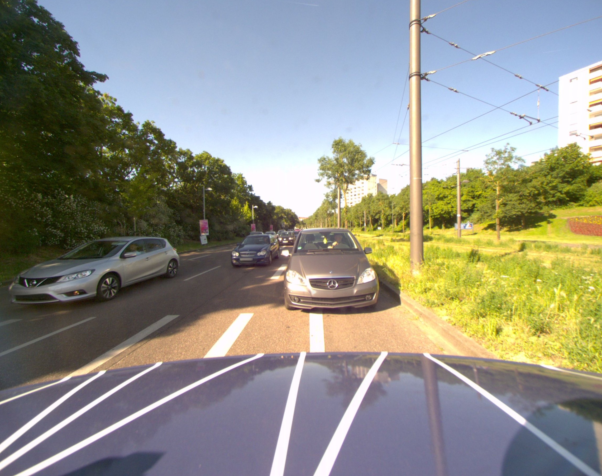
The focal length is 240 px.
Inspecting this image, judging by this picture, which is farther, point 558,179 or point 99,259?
point 558,179

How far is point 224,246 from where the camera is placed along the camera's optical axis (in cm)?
2714

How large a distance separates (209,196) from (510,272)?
33.1 m

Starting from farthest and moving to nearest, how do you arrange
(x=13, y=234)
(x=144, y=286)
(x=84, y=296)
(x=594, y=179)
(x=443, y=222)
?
(x=443, y=222), (x=594, y=179), (x=13, y=234), (x=144, y=286), (x=84, y=296)

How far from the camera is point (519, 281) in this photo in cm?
514

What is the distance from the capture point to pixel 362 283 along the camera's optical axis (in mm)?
4299

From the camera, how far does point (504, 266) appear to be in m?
7.47

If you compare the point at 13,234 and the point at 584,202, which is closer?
the point at 13,234

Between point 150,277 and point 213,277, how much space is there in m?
2.18

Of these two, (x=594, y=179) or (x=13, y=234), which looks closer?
(x=13, y=234)

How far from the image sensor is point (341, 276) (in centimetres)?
428

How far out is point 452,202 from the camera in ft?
152

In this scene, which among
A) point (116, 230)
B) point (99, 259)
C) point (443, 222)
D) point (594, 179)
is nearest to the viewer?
point (99, 259)

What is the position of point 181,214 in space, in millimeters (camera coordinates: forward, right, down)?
(28063, -13905, -2780)

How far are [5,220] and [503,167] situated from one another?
31.1 m

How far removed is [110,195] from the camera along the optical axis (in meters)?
19.8

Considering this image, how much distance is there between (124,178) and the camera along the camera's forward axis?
20210mm

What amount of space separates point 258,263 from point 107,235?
13606mm

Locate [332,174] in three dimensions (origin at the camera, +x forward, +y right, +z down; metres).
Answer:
(17.52, 2.33, -4.69)

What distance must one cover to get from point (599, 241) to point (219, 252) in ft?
120

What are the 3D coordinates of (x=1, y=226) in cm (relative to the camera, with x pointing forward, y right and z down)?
(1174, -1448, -58)

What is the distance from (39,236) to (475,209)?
58546 mm

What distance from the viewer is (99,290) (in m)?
5.61
